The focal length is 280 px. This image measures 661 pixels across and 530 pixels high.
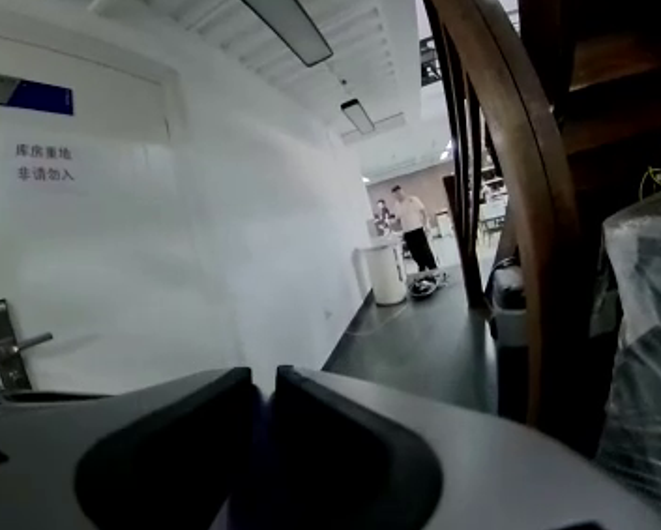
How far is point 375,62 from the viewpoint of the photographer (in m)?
2.396

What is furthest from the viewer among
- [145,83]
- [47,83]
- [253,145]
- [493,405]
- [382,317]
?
[382,317]

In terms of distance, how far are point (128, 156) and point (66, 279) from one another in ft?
1.714

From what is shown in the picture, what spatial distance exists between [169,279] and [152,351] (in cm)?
27.7

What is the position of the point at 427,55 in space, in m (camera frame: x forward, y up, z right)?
(3.842, 3.245, 1.710)

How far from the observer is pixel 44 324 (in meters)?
0.513

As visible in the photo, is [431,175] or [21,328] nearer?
[21,328]

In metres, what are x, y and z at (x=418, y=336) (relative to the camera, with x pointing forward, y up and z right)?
(2.486, -0.616, 0.769)

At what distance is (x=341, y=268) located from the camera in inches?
118.25

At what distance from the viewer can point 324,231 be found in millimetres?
2719

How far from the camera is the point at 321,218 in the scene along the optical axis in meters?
2.695

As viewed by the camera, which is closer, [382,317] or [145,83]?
[145,83]

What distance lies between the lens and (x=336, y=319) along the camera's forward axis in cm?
258.6

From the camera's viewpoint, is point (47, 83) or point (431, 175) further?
point (431, 175)

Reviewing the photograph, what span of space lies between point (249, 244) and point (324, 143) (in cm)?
237.7

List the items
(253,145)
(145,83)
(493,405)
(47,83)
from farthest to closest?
(253,145)
(493,405)
(145,83)
(47,83)

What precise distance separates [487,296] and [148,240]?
262.3 centimetres

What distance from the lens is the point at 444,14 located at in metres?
0.683

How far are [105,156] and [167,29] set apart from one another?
0.988m

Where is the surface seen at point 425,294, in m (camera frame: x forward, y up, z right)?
(3.296, -0.348, 1.095)

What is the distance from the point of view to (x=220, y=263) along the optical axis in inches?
49.53

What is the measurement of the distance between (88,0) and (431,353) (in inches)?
115.52

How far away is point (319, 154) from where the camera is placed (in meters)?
3.062
